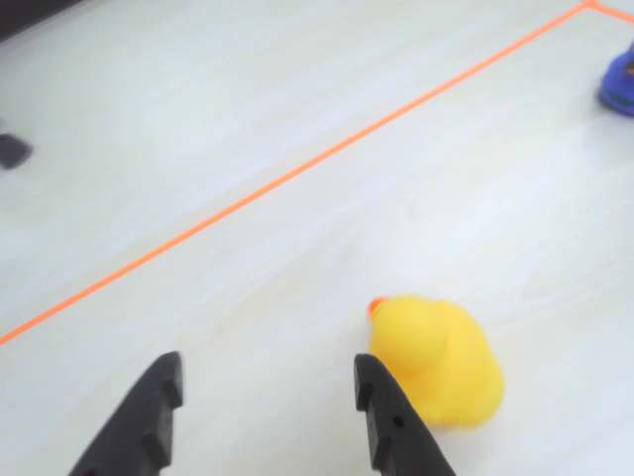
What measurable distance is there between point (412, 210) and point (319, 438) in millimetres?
162

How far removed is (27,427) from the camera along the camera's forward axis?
23.8 cm

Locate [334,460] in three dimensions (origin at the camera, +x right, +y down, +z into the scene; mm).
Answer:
(22, 96, 165)

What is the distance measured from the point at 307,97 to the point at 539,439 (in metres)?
0.315

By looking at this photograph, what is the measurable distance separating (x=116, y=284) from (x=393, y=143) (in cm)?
25.8

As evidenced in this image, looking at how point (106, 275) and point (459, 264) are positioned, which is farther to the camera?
point (106, 275)

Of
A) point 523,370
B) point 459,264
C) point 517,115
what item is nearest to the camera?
point 523,370

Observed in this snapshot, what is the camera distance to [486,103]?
0.287 metres

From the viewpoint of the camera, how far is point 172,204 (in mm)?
303

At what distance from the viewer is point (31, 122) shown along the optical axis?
422 millimetres

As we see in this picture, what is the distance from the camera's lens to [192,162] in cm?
32.5

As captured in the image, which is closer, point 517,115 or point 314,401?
point 314,401

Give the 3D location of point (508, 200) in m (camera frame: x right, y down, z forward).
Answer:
(0.145, -0.039, 0.228)

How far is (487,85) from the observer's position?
29.8 centimetres

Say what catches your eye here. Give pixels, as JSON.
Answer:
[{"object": "yellow duck", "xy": [442, 362]}]

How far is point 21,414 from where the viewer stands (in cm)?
24.4

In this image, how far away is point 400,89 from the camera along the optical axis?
314 mm

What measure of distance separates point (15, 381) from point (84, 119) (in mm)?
291
